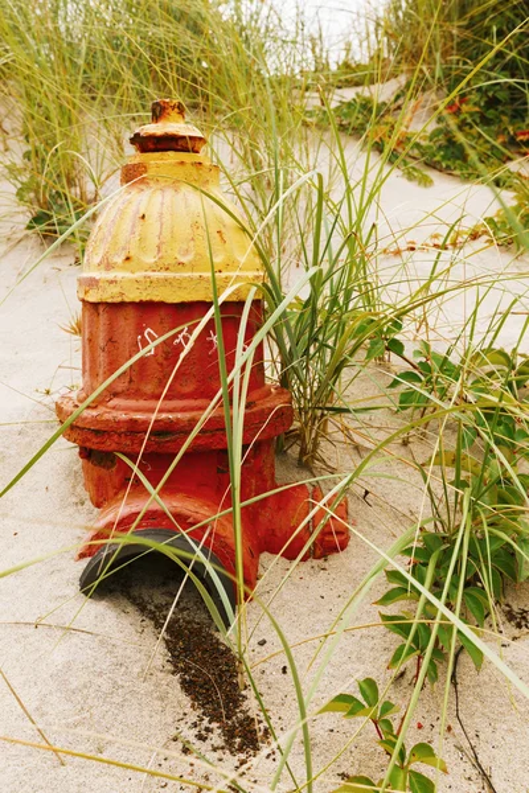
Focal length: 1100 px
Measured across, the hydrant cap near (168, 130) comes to 0.3 feet.
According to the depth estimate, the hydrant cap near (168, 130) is 5.0 feet from the camera.
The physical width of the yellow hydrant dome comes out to 0.9 feet.
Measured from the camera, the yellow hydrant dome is 4.8 feet away.
